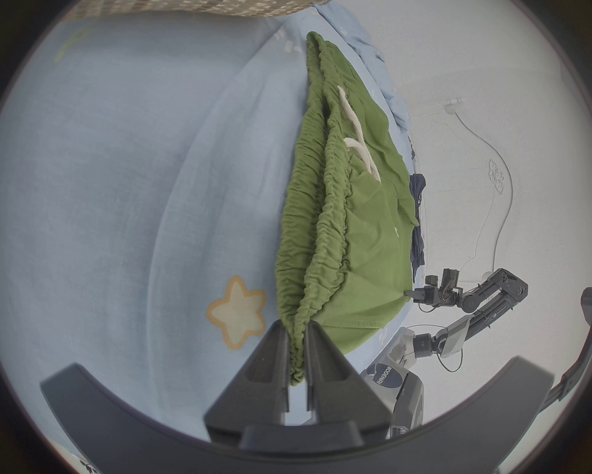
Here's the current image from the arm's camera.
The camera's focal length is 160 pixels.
As for pixel (370, 194) and pixel (429, 142), the farther away is pixel (429, 142).
The z-distance from the camera to pixel (178, 180) is 60mm.
The depth of pixel (216, 294) is 72mm.
The camera is separated from pixel (237, 341) by 77mm.
Relative to the camera, pixel (387, 352) sits at a depth of 307mm.
